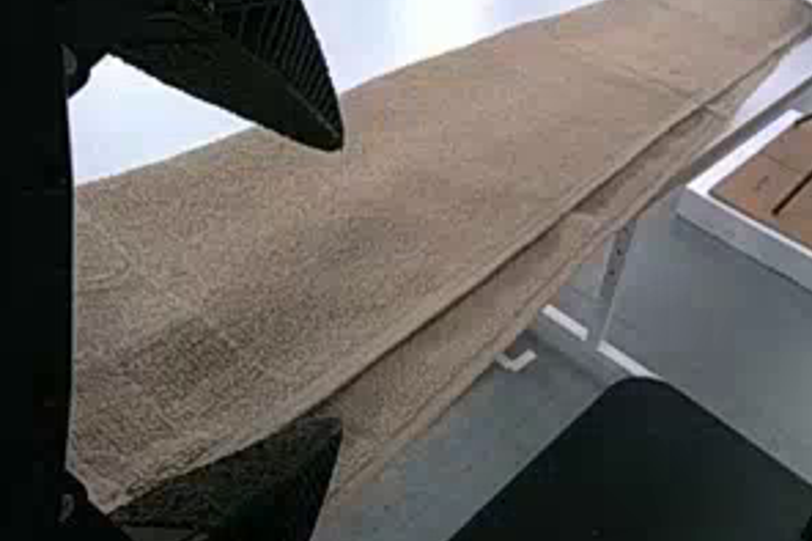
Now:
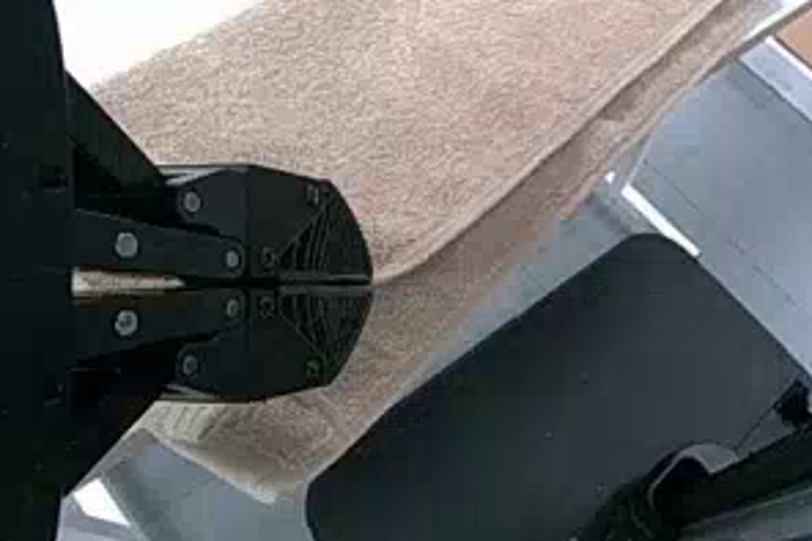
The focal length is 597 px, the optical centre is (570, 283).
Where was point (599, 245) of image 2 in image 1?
[583, 403]
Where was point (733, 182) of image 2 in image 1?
[702, 326]
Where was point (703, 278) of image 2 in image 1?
[699, 413]
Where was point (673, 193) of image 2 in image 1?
[647, 344]
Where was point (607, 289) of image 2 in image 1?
[603, 435]
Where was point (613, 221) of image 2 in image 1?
[592, 377]
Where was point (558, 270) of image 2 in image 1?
[545, 434]
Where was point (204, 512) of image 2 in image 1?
out of view
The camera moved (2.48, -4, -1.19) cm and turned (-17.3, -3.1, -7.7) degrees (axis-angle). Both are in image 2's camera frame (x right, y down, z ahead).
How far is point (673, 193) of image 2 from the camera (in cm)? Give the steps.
In image 1: (647, 344)
Lens distortion: small
Corrected for the turn = (647, 344) rotated by (17.3, 3.1, 7.7) degrees = (685, 175)
Shift in y = 175 - 193 = -18 px
Pixels from centre = 175 - 283 = -108 px
Depth = (focal length · move down - pixels from centre · move ahead) / shift = (597 · (-4) - (-108) · (-1.19)) / (-18) = (-2388 - 128.52) / (-18) = -2516.52 / (-18) = 139.8 cm
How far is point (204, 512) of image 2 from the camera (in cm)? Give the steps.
In image 1: out of view, so can't triangulate
Estimated depth ≈ 92.7 cm
